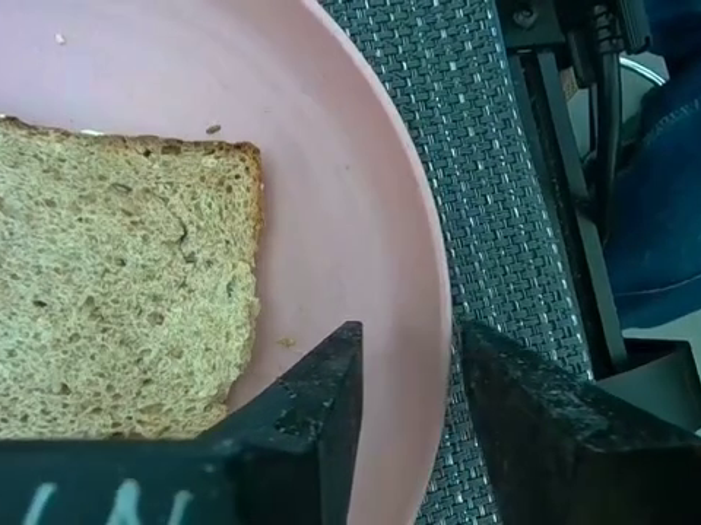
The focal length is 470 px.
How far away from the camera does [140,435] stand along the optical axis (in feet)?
0.351

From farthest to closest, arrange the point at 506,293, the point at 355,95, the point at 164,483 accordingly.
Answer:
1. the point at 506,293
2. the point at 355,95
3. the point at 164,483

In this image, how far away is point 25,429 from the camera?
4.10 inches

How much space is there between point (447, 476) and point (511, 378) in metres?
0.066

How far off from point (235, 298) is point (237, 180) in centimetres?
2.8

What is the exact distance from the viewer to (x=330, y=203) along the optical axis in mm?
118

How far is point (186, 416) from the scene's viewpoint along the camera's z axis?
0.110m

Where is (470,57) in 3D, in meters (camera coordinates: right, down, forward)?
(0.037, -0.063, 0.143)

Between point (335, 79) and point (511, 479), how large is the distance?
0.294ft

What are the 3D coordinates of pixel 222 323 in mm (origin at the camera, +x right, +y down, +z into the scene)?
(-30, 14, 112)

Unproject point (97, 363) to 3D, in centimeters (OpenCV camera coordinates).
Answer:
(-5.6, 2.3, 10.7)

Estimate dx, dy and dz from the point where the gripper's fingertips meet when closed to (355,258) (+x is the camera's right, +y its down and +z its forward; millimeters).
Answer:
(-14, -21, 8)

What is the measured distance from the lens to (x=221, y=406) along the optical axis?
0.372 feet

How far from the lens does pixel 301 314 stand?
0.119m

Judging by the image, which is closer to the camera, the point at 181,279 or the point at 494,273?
the point at 181,279

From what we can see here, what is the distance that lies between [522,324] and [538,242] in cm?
2.5

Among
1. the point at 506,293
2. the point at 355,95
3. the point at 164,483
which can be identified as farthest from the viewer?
the point at 506,293

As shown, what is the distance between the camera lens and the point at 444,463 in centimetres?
12.7

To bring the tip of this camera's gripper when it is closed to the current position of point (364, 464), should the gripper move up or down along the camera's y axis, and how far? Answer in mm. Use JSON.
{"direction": "down", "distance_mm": 29}

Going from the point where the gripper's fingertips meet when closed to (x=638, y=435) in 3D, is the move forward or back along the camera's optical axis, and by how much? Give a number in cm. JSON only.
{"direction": "back", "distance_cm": 5.2}

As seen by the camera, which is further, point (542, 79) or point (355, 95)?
point (542, 79)

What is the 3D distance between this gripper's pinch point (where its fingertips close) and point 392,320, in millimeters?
9

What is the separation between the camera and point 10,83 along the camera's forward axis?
0.392ft

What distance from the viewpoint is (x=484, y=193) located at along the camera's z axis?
0.138 m

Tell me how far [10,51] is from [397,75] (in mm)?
99

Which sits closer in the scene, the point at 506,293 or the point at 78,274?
the point at 78,274

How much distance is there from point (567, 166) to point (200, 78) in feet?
0.358
